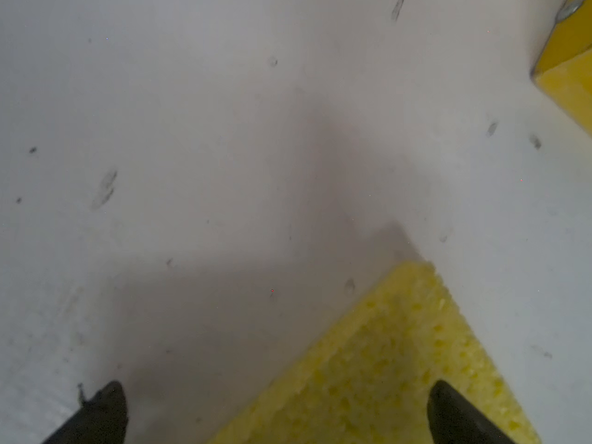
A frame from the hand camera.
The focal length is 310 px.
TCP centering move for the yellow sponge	right 0.018 m, down 0.011 m
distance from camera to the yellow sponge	0.095 m
